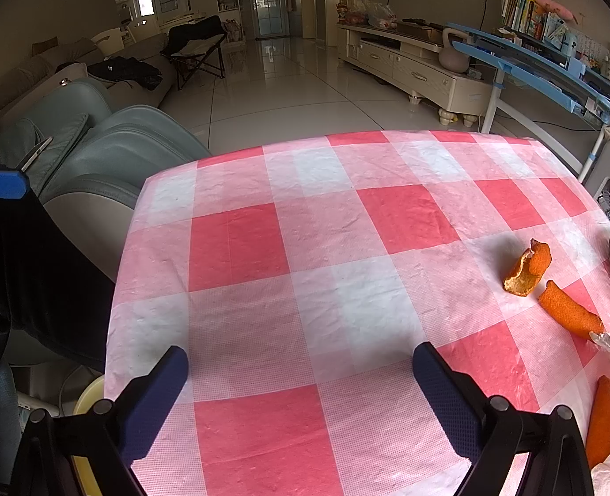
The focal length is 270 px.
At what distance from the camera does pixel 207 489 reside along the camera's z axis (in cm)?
7.0

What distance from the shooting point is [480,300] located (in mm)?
123

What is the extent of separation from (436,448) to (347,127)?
4.080 feet

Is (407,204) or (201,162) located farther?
(201,162)

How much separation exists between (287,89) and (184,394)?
6.023ft

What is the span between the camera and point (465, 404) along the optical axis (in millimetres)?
58

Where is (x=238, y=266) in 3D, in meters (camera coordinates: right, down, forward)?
(-0.035, 0.009, 0.140)

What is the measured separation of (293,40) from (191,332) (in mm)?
4761

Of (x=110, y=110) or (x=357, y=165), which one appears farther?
(x=110, y=110)

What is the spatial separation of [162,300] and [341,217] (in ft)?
0.367

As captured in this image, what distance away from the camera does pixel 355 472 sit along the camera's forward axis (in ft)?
0.252

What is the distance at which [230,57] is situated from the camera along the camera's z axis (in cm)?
268.9

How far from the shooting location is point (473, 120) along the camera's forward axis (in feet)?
3.801

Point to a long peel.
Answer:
[570,310]

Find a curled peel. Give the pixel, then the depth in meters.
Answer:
(528, 275), 0.118 meters

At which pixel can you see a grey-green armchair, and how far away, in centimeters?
[93,153], 37.6 centimeters

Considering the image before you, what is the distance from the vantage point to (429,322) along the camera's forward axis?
0.117 m

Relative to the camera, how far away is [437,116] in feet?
4.153

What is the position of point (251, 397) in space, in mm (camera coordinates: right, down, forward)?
(-22, 61, 98)

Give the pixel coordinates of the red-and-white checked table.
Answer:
(301,264)

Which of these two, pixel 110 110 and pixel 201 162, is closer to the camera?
pixel 201 162
